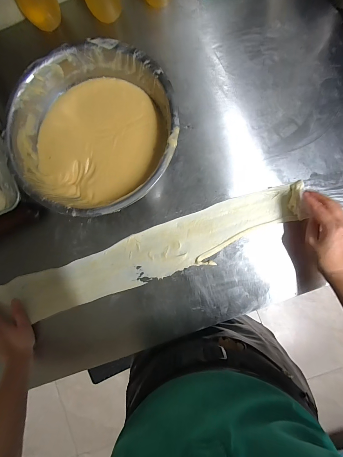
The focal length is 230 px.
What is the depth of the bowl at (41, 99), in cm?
46.9
